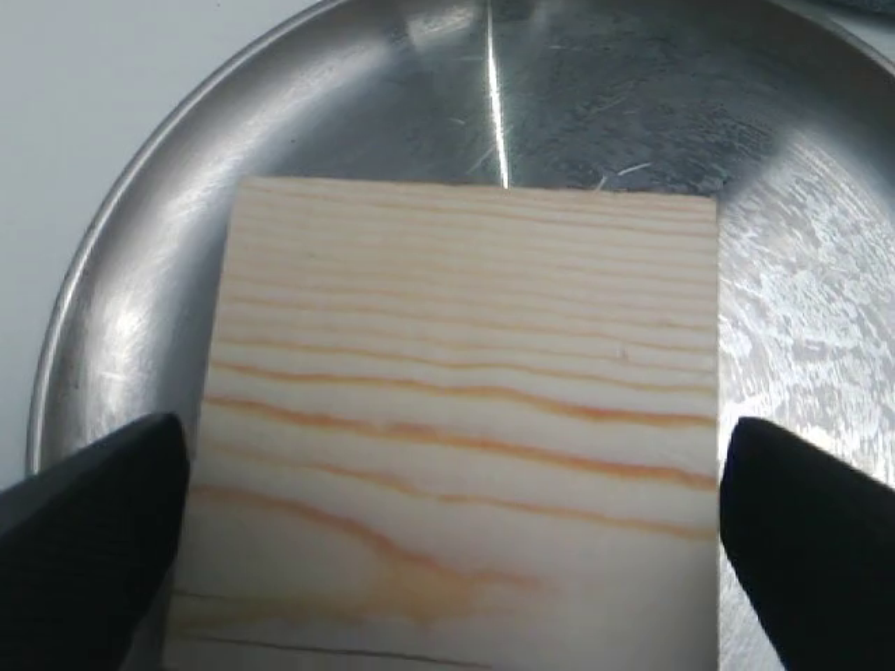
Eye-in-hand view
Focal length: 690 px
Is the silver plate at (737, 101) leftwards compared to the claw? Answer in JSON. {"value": false}
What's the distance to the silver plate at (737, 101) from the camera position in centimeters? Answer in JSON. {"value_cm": 19.8}
